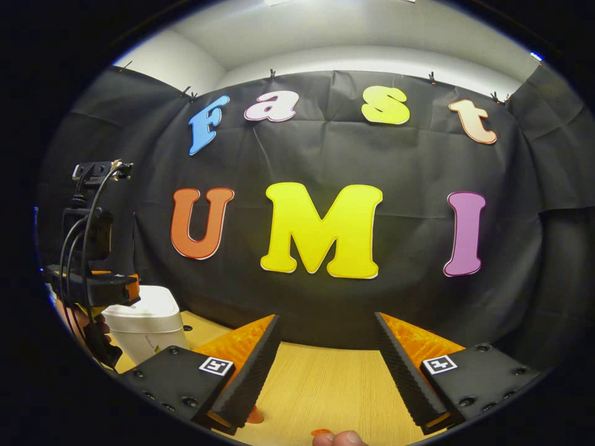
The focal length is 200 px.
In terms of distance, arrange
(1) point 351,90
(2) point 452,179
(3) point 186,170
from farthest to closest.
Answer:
(3) point 186,170 > (1) point 351,90 > (2) point 452,179

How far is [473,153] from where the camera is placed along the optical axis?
46.5cm

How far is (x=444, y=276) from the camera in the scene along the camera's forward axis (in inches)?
18.26

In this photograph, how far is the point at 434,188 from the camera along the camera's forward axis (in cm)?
50.5

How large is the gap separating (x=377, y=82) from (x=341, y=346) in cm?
128.0

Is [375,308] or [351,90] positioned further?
[351,90]

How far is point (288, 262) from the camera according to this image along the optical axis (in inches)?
23.97

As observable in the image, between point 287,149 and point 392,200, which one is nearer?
point 392,200

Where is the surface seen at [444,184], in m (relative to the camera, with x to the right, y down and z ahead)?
(0.460, -0.146, 0.496)

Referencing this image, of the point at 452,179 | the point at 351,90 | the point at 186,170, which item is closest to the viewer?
the point at 452,179

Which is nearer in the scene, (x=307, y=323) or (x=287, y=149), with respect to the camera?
(x=307, y=323)

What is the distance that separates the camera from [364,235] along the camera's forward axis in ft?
1.809

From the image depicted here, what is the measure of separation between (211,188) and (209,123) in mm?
434

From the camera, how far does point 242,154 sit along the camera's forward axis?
72.1 cm

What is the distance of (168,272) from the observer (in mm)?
758

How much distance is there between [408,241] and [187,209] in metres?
0.850

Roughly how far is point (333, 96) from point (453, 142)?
529 millimetres

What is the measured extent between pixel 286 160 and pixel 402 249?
0.503m

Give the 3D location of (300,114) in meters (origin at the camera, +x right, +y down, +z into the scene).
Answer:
(-0.007, -0.489, 0.685)

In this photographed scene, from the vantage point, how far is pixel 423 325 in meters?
0.479

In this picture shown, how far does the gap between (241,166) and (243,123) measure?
25.5 cm

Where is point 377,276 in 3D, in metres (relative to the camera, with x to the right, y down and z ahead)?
(0.230, 0.179, 0.527)

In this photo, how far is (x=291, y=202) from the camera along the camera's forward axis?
63.3 cm
